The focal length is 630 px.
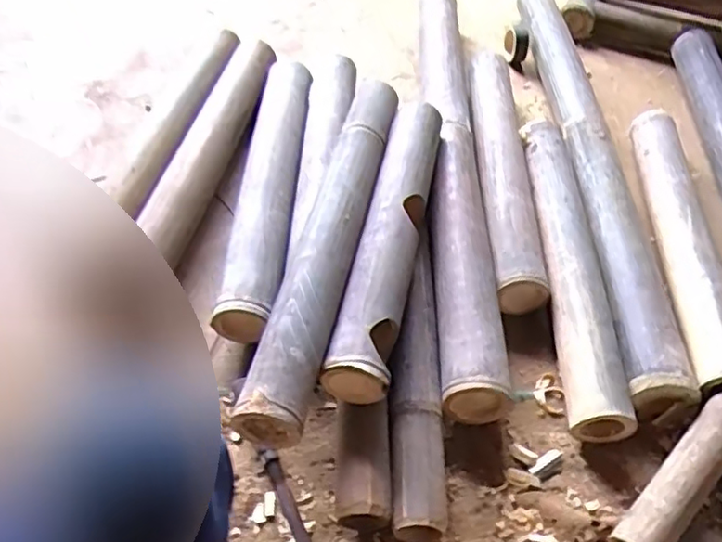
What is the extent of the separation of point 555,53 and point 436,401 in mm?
765

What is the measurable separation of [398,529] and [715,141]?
85.9cm

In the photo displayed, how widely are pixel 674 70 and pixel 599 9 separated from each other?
7.69 inches

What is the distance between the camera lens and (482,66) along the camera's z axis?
111.7 centimetres

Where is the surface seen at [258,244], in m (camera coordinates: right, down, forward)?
(-0.137, -0.035, 0.846)

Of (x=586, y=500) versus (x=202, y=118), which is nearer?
(x=586, y=500)

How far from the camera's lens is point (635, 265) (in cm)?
81.9

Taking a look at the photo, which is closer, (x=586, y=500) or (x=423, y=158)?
(x=586, y=500)

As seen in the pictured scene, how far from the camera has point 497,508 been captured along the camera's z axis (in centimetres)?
70.2

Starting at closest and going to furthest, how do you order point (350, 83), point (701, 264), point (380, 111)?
point (701, 264) → point (380, 111) → point (350, 83)

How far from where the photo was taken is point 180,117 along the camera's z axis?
101.1 cm

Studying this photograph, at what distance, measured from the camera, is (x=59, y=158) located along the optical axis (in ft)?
3.628

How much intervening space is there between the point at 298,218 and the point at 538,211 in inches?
13.60

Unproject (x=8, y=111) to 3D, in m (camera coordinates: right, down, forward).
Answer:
(-0.630, -0.285, 1.134)

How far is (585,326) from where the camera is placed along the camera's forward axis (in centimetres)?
78.8

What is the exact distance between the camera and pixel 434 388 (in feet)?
2.400

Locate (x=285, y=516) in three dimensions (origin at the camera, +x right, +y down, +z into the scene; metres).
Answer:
(-0.082, 0.266, 0.687)

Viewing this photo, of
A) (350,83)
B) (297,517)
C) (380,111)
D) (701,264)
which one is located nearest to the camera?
(297,517)

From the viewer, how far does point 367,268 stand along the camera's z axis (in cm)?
75.6

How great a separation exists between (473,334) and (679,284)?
32.9 centimetres

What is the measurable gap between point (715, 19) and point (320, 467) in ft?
4.038

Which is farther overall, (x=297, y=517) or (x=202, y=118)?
(x=202, y=118)

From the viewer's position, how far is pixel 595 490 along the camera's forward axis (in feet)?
2.371
